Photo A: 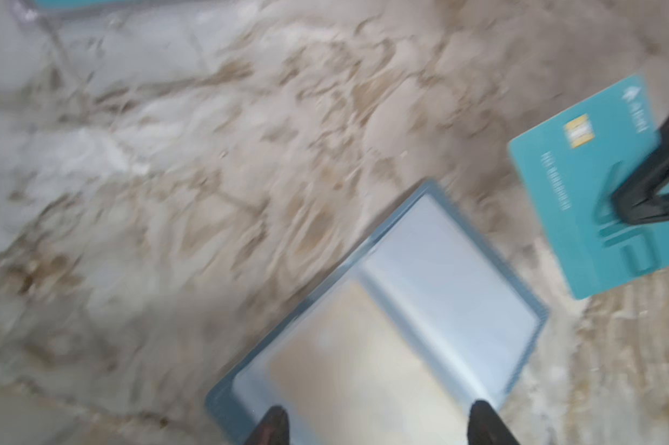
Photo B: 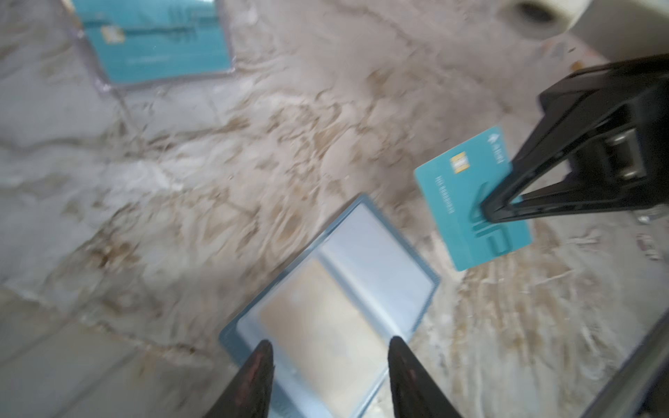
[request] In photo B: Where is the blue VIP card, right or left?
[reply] Right.
